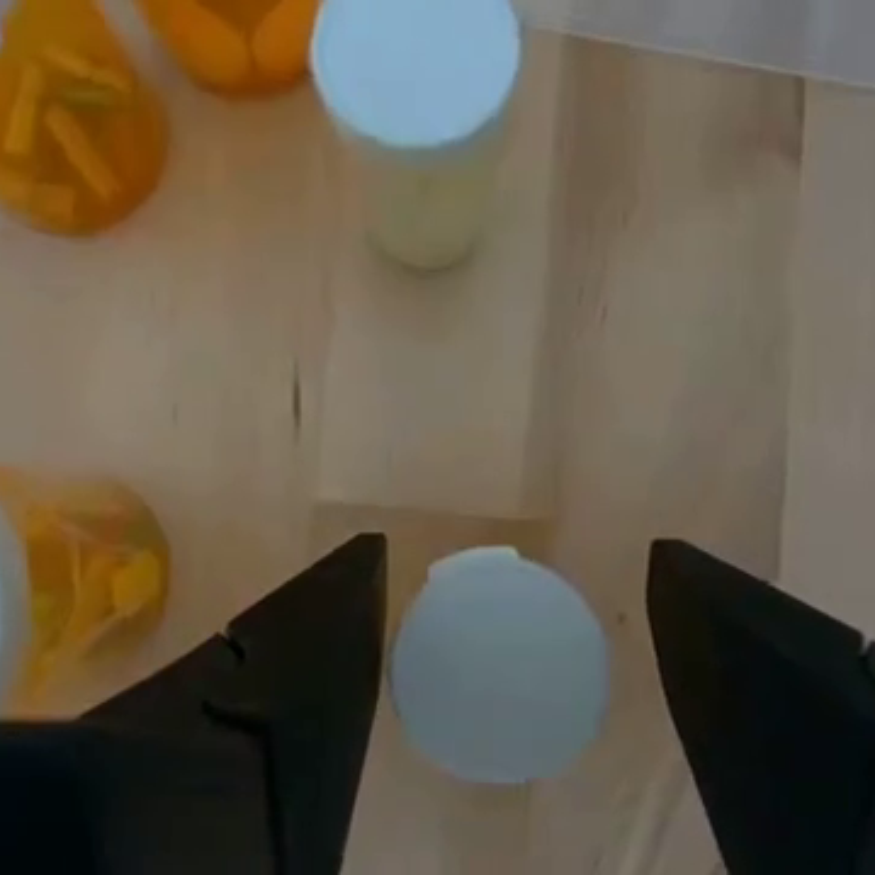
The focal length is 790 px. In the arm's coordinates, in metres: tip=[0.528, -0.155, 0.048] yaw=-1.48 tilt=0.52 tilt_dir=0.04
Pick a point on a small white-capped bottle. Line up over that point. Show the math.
Small white-capped bottle: pixel (499, 667)
Where the gripper would land: (532, 582)
Gap right in the picture ≈ -0.007 m
Gap up in the picture ≈ -0.009 m
Picture right, in the arm's axes = (cos(yaw), sin(yaw)) = (cos(-1.48), sin(-1.48)) = (0.091, -0.996)
Picture up, in the arm's axes = (-sin(yaw), cos(yaw)) = (0.996, 0.091)
Move = gap right × picture right + gap up × picture up = -0.007 × (0.091, -0.996) + (-0.009) × (0.996, 0.091) = (-0.010, 0.006) m
New position = tip + move = (0.528, -0.155) + (-0.010, 0.006) = (0.518, -0.149) m
Length of the move = √((-0.010)² + 0.006²) = 0.012 m
Already lined up (within 0.02 m)? 0.012 < 0.02, so yes
